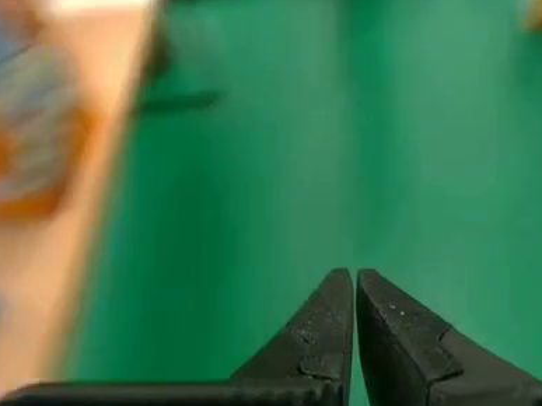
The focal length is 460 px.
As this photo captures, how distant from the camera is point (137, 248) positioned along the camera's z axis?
0.400 m

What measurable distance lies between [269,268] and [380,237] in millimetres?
91

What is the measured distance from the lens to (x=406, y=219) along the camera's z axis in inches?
14.15

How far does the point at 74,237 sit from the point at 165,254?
0.530 feet

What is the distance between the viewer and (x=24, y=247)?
0.234 m

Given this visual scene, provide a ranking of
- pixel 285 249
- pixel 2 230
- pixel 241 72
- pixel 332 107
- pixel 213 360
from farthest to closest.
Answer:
pixel 241 72 > pixel 332 107 > pixel 285 249 > pixel 213 360 > pixel 2 230

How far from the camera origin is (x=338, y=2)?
0.527m

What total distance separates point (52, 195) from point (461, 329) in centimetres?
26.8

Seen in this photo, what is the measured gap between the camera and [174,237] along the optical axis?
0.398m

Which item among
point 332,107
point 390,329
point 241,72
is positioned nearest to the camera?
point 390,329

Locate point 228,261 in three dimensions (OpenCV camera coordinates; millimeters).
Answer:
(-33, 47, 374)

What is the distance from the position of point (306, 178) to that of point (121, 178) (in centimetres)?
17.9

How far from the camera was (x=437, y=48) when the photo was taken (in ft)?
1.500

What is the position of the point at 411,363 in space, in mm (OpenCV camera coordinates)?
(20, 23, 62)

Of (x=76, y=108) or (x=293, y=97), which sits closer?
(x=76, y=108)

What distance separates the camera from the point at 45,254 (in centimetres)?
22.9

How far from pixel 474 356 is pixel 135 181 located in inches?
16.24

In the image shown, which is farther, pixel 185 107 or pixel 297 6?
pixel 297 6

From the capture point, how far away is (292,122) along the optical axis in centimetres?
44.1

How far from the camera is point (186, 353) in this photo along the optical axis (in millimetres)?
339

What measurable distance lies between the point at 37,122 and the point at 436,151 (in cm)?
30.4

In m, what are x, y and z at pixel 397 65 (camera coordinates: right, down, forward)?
(0.129, -0.141, 0.455)

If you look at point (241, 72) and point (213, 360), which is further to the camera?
point (241, 72)
